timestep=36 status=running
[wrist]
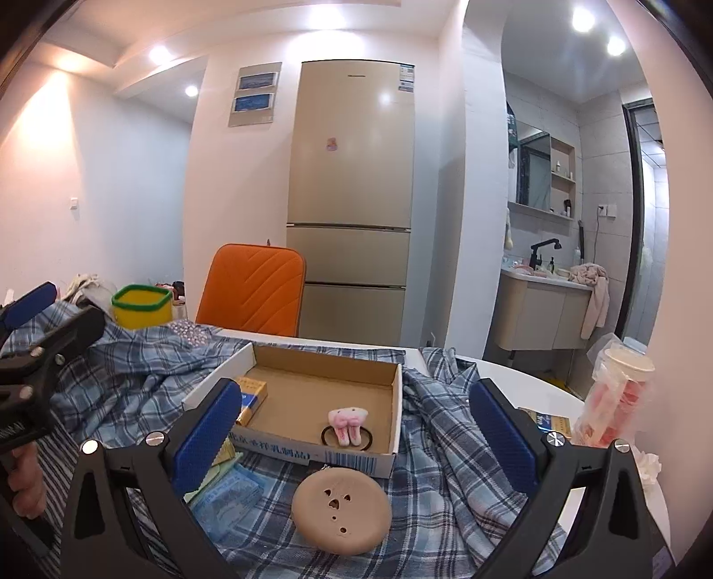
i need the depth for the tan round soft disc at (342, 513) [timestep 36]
Its depth is about 165mm.
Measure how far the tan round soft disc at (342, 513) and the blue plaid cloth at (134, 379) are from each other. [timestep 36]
Roughly 343mm.
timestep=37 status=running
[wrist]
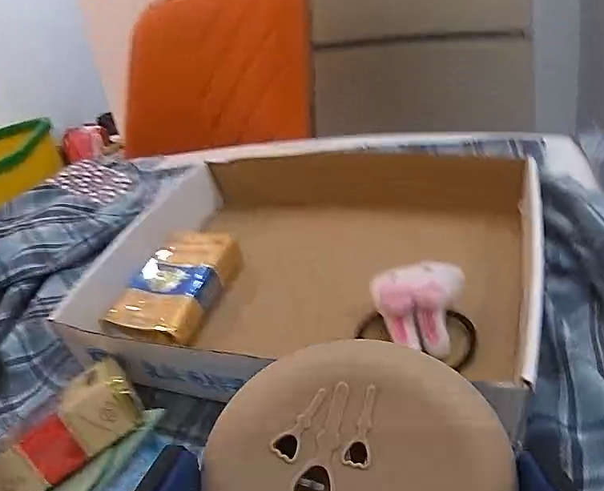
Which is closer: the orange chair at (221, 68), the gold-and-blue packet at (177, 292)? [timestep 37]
Looks like the gold-and-blue packet.
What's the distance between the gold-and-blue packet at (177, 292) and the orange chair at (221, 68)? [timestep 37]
That's roughly 378mm.
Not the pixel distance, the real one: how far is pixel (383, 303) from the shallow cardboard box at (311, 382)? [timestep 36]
Best guess: 812mm.
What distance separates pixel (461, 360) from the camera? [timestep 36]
I'd estimate 471mm.
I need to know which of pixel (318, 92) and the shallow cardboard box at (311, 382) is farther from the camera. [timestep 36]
Pixel (318, 92) is more distant.
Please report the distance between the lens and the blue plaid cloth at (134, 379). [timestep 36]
It's about 292mm away.
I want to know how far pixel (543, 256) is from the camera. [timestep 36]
Its depth is about 1552mm.
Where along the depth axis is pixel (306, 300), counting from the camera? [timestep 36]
Its depth is about 1185mm.
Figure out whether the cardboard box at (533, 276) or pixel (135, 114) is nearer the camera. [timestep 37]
Should be the cardboard box at (533, 276).
